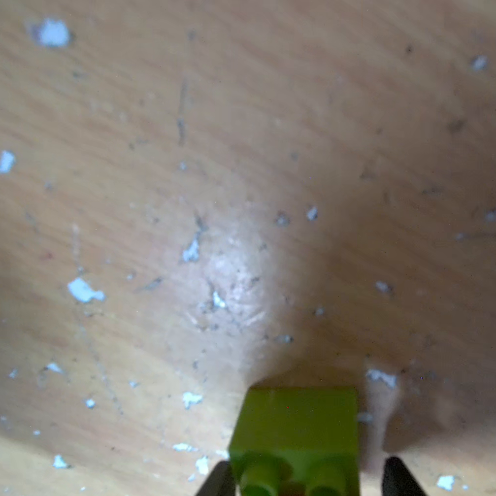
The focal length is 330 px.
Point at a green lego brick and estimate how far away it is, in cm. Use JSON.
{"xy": [295, 440], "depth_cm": 7.7}
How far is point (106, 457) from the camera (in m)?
0.120
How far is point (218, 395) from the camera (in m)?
0.099
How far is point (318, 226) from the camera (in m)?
0.073
